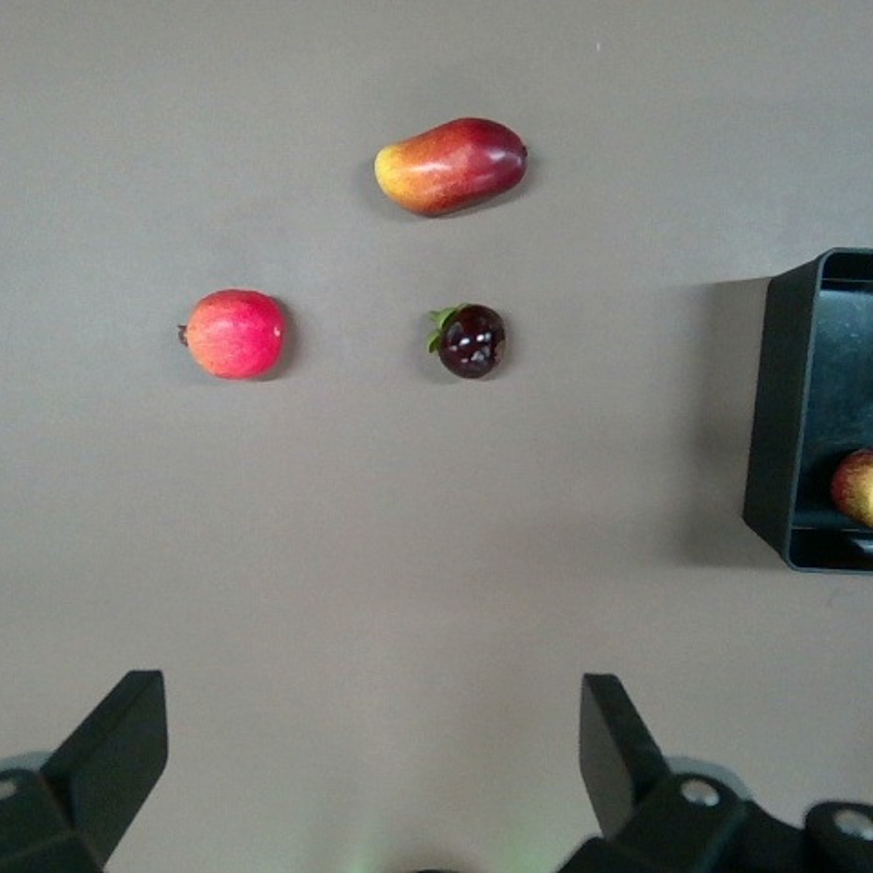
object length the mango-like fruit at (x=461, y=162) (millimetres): 115
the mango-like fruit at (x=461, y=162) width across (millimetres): 64
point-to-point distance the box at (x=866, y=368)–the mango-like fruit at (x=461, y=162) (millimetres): 394
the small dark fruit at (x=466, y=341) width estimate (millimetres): 62
